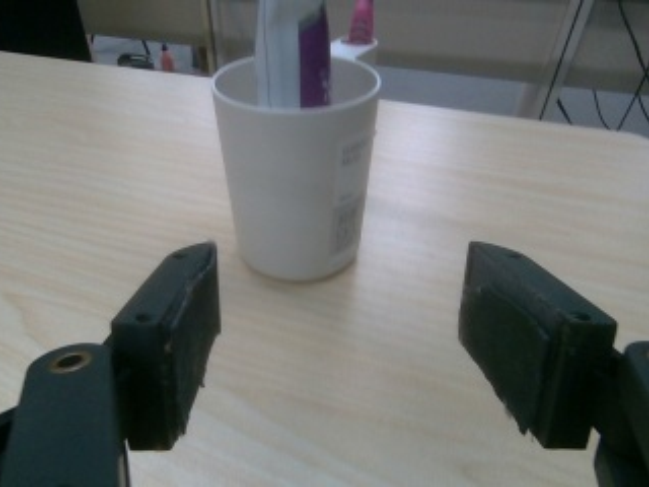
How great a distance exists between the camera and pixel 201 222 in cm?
27.7

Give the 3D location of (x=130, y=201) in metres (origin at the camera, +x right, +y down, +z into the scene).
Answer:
(-0.132, -0.028, 0.293)

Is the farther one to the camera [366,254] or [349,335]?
[366,254]

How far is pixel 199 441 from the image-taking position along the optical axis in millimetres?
167

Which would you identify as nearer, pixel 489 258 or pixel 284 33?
pixel 489 258

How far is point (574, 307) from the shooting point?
0.239 ft

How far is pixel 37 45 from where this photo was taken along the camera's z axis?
4.314 feet

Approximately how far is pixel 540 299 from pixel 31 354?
0.21 m

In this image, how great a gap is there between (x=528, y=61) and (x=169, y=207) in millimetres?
1448

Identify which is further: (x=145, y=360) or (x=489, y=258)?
(x=489, y=258)

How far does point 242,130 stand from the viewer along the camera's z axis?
18.2 centimetres

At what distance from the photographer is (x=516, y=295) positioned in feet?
0.27

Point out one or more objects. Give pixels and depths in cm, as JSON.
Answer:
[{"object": "cup", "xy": [297, 169], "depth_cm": 18.7}, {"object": "tube", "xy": [291, 53], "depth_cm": 17.0}]

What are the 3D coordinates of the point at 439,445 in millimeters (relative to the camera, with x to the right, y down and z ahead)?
(43, 77, 170)

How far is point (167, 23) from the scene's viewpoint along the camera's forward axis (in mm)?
1667

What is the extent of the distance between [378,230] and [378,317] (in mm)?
71

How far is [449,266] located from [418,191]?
78 millimetres

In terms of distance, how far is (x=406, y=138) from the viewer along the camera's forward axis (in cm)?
37.8
